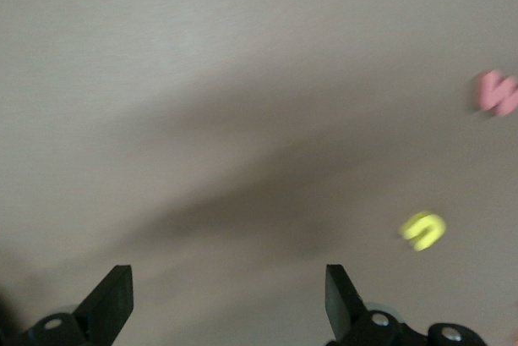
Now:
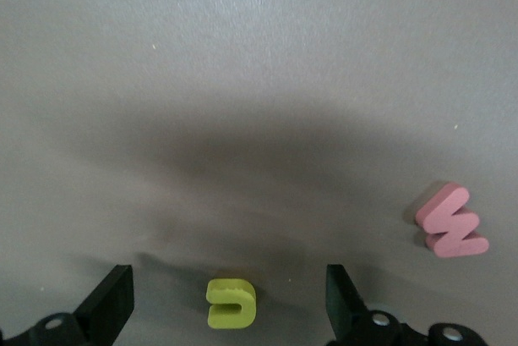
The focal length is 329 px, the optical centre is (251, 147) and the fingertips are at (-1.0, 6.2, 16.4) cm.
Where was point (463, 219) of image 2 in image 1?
[502, 86]
